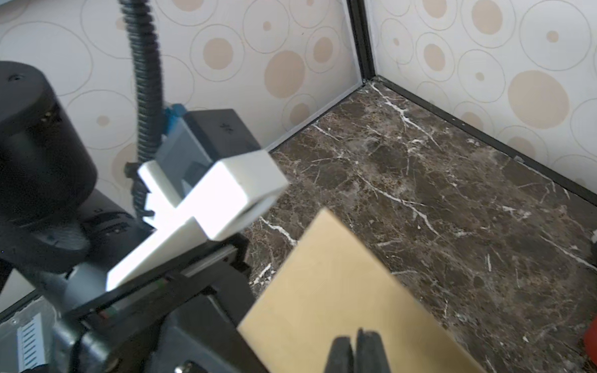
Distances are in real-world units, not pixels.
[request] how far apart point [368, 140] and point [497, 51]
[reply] 29.3 cm
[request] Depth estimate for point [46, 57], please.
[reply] 55.3 cm
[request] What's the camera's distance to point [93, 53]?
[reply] 57.6 cm
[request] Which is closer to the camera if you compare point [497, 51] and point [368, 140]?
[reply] point [497, 51]
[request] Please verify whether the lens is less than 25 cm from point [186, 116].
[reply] yes
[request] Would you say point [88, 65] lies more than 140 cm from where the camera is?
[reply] no
